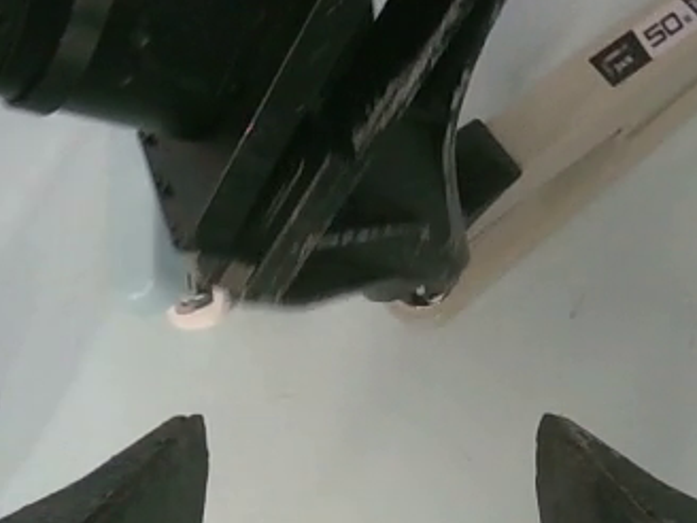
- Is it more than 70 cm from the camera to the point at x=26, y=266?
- no
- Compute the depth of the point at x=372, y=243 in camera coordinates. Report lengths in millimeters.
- Looks like 221 mm.
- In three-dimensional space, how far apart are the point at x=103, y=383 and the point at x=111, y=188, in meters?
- 0.096 m or so.
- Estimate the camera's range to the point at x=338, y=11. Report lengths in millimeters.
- About 178 mm.
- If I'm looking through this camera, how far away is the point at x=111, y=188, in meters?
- About 0.413 m.
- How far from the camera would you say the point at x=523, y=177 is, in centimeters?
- Roughly 26.8 cm from the viewpoint.
